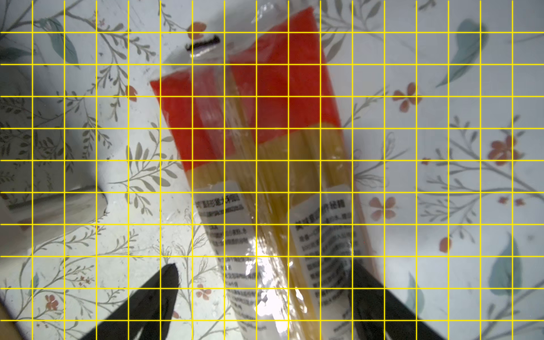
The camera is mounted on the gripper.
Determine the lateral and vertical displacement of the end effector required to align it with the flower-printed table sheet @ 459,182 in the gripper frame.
Right 10.0 centimeters, up 3.8 centimeters
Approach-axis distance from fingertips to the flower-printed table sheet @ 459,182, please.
Roughly 1.9 centimeters
